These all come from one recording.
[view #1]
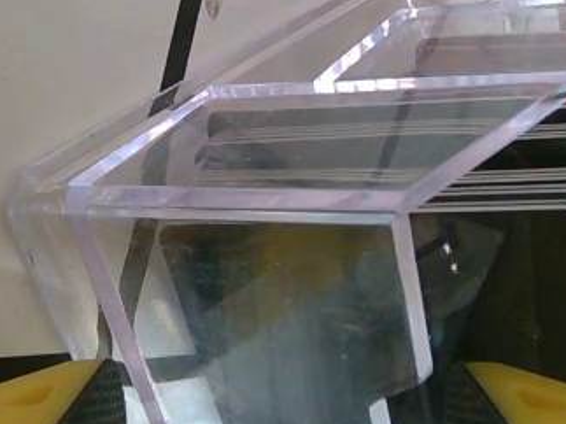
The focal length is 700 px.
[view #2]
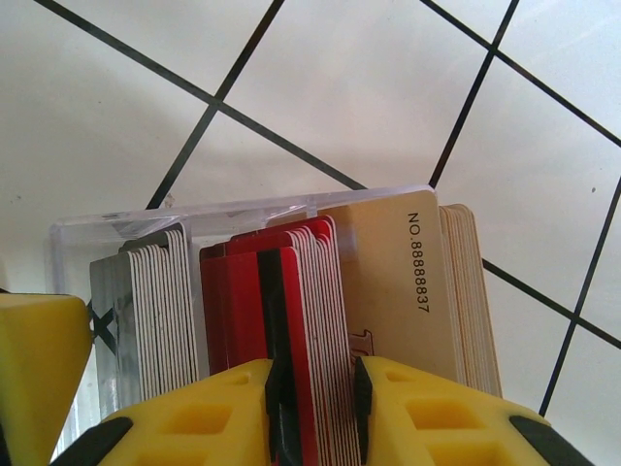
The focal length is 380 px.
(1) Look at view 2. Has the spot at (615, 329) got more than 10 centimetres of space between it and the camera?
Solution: Yes.
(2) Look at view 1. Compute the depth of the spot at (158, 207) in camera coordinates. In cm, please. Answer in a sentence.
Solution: The image puts the spot at (158, 207) at a depth of 8.3 centimetres.
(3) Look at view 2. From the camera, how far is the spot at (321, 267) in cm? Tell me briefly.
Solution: The depth of the spot at (321, 267) is 8.8 centimetres.
